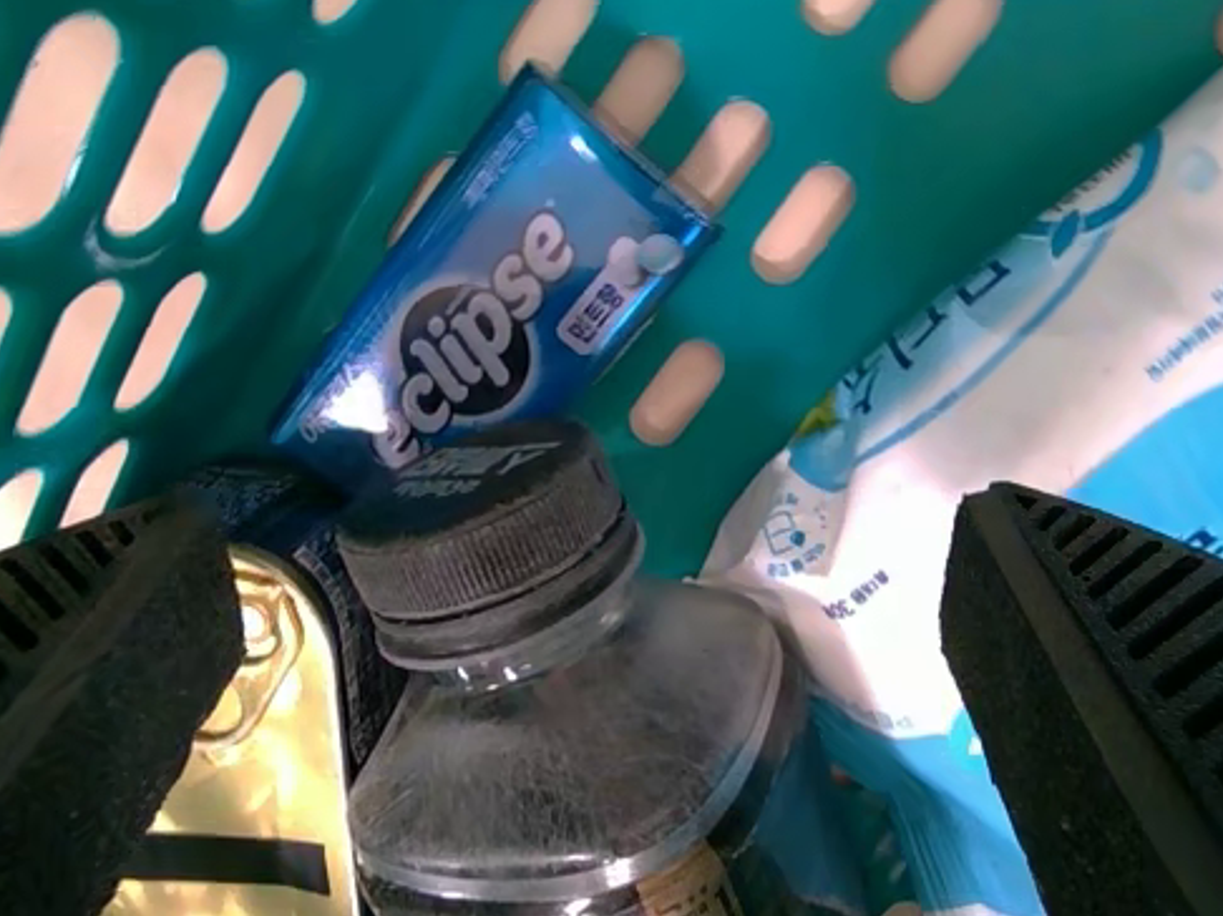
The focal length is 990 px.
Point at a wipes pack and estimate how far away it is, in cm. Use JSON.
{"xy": [1216, 348], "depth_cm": 13.3}
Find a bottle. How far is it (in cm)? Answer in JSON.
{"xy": [605, 861], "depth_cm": 12.2}
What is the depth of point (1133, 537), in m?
0.10
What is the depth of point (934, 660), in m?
0.15
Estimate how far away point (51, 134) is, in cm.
10.3
